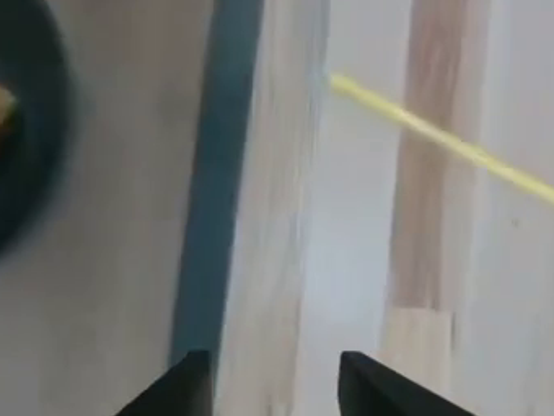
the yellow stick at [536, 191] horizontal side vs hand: Right
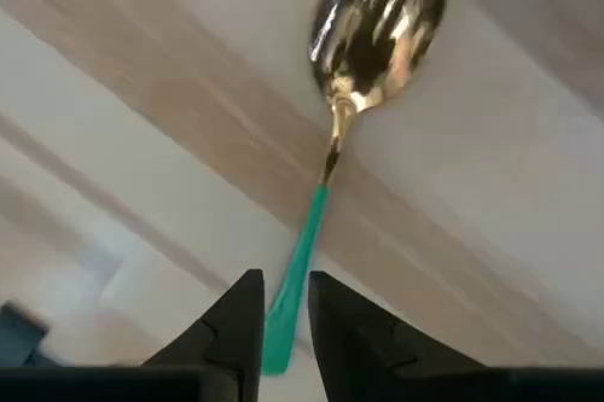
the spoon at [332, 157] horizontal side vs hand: Right
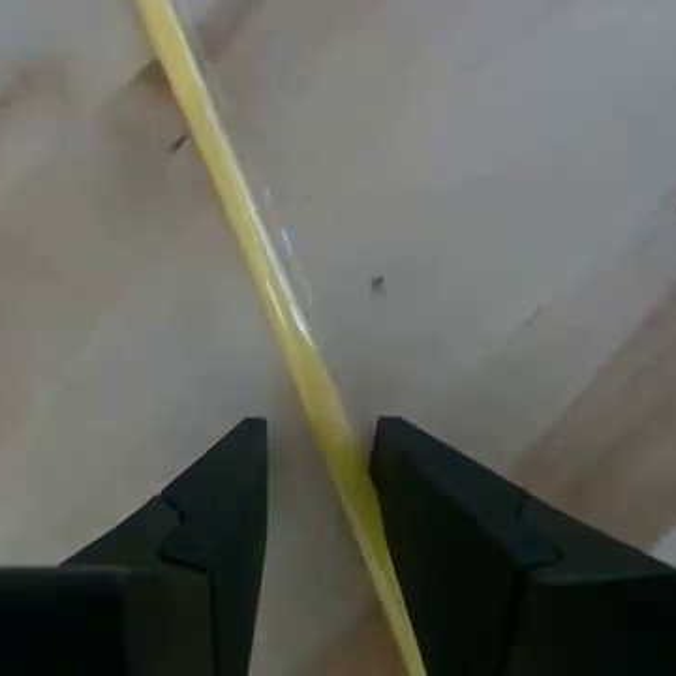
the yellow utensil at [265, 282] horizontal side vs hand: Left
